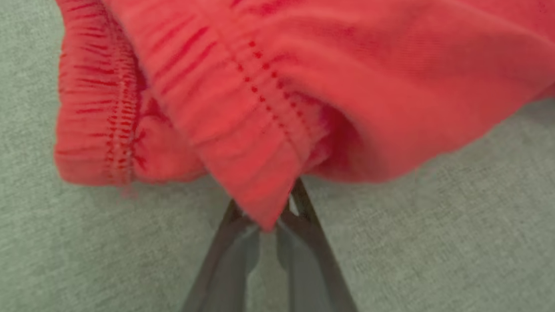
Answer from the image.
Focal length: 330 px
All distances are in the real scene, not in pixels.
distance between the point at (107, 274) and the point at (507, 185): 13.6 cm
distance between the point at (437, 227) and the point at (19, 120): 14.6 cm
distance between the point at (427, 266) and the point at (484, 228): 2.6 cm
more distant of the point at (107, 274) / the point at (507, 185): the point at (507, 185)
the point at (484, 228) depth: 11.2 cm
